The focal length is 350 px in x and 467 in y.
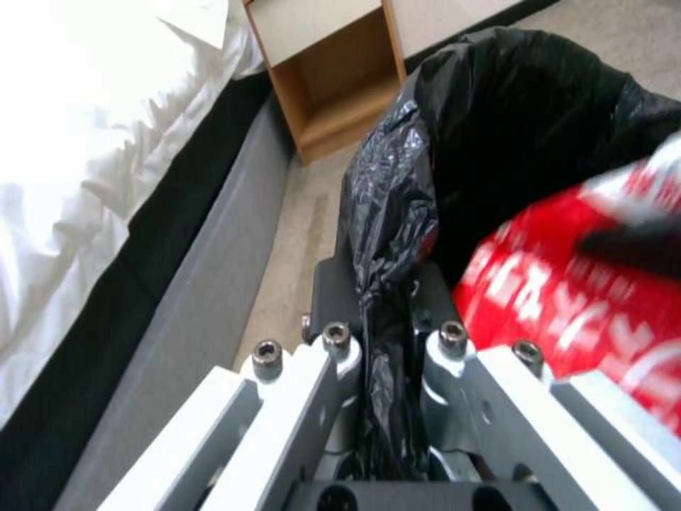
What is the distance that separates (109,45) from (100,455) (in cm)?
49.6

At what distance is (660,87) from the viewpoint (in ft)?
2.442

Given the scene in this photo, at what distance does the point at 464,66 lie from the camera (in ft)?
0.458

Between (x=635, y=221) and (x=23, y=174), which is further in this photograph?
(x=23, y=174)

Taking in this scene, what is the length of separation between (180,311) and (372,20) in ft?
3.311

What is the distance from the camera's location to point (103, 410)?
50.7cm

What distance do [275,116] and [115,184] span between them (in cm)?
75.4

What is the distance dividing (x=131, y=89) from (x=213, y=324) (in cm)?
35.9

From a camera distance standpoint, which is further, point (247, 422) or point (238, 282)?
point (238, 282)

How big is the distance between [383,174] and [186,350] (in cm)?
61.9

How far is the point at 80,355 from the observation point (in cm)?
49.1

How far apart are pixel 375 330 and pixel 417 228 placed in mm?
28

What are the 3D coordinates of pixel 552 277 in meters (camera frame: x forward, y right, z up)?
(0.138, 0.086, -0.007)

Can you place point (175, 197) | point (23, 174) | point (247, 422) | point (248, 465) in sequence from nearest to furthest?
point (248, 465)
point (247, 422)
point (23, 174)
point (175, 197)

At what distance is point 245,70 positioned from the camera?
1.071m

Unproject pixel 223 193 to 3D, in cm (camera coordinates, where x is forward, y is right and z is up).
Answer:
(86.6, -28.8, 11.4)

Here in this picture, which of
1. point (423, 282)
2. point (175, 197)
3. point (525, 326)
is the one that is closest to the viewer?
point (423, 282)

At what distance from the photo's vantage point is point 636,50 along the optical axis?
0.862m

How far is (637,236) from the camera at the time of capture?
12.0 centimetres

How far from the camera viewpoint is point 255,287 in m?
0.870

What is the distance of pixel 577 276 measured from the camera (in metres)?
0.132

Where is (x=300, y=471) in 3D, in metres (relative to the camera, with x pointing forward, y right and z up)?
(0.072, -0.008, -0.034)

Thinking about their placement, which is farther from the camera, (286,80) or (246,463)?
(286,80)
